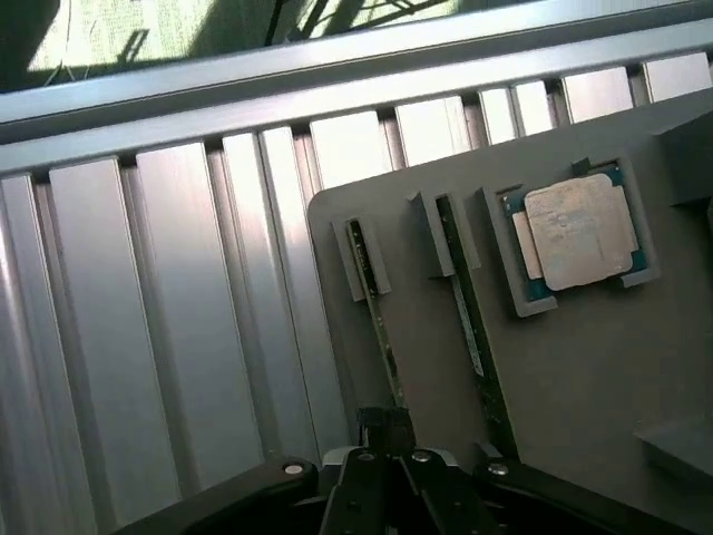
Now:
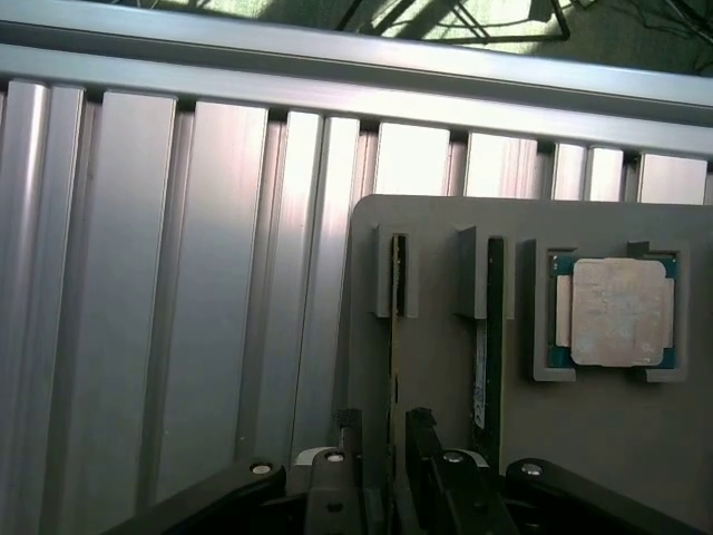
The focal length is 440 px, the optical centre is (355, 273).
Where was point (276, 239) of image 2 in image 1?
[246, 257]
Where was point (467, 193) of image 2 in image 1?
[409, 163]
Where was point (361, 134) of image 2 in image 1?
[296, 138]
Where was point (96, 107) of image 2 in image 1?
[46, 187]
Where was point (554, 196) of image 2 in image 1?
[491, 142]
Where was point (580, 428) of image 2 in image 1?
[578, 349]
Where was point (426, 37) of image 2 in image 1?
[353, 24]
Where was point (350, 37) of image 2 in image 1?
[261, 52]
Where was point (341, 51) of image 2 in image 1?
[254, 68]
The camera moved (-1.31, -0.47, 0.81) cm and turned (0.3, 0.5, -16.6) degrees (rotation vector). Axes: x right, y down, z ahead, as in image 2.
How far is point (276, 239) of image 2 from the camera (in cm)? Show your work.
Match in image 1: (246, 257)
Lens distortion: small
With the camera's turn undone = (246, 257) rotated by (-0.3, -0.5, 16.6) degrees = (251, 228)
Disparity in x = 251 − 276 = -25 px
Pixels from centre = 251 − 355 = -104 px
Depth = (focal length × move right − pixels from centre × move ahead) ÷ disparity = (440 × (-1.31) − (-104) × 0.81) ÷ (-25) = (-576.4 − (-84.24)) ÷ (-25) = -492.16 ÷ (-25) = 19.7 cm
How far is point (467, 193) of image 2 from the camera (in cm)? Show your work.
Match in image 1: (409, 163)
Lens distortion: small
With the camera's turn undone = (409, 163) rotated by (-0.3, -0.5, 16.6) degrees = (434, 185)
Disparity in x = 434 − 467 = -33 px
Pixels from centre = 434 − 355 = 79 px
Depth = (focal length × move right − pixels from centre × move ahead) ÷ disparity = (440 × (-1.31) − 79 × 0.81) ÷ (-33) = (-576.4 − 63.99) ÷ (-33) = -640.39 ÷ (-33) = 19.4 cm
